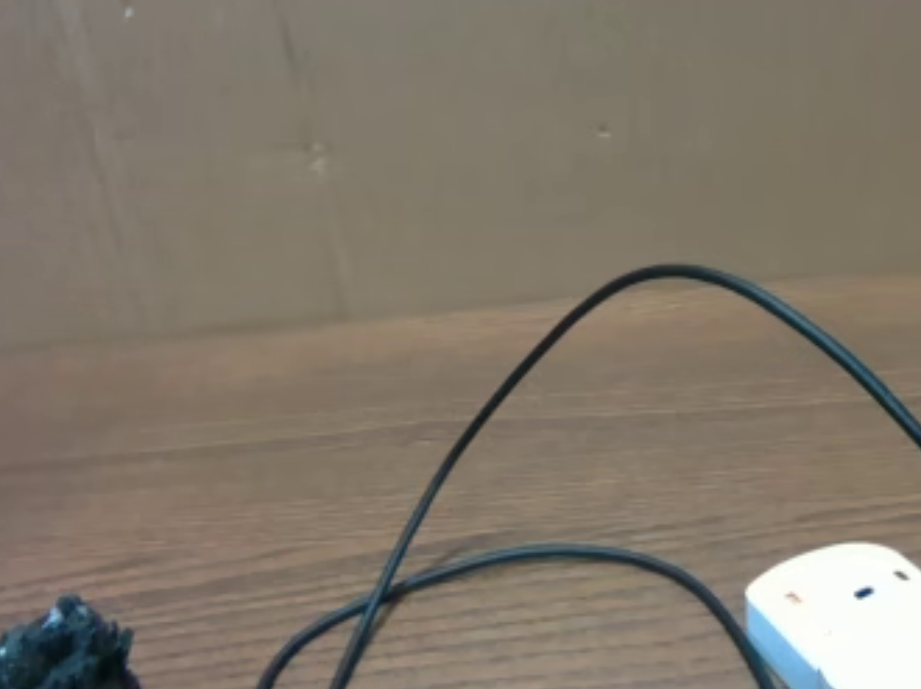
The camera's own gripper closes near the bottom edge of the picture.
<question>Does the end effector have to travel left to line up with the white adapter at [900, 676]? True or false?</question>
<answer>false</answer>
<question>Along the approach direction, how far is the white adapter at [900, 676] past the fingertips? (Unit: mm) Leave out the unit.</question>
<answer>116</answer>
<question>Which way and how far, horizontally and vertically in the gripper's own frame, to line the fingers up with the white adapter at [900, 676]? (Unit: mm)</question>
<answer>88 to the right and 121 down</answer>
